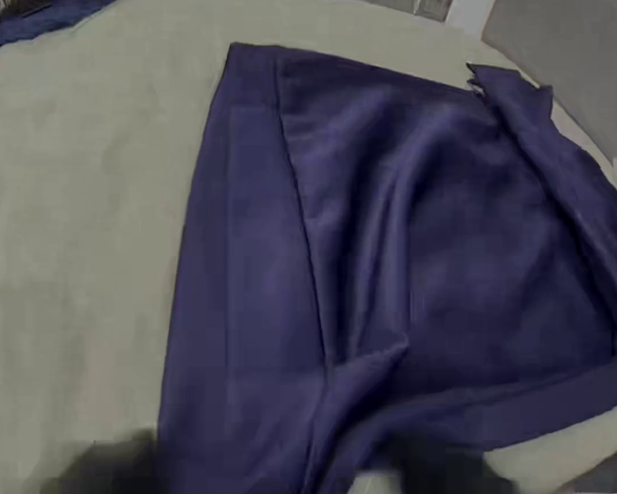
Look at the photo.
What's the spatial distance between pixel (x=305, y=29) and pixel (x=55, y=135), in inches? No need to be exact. 17 inches or so.
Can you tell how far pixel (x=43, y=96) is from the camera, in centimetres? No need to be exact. 28 centimetres or so.
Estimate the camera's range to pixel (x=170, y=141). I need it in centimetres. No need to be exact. It's about 24 centimetres away.
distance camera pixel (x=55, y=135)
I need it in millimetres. Depth: 233 millimetres.
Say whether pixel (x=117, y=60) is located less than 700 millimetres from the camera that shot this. Yes
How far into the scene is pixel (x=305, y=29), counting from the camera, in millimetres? I'd estimate 485 millimetres.
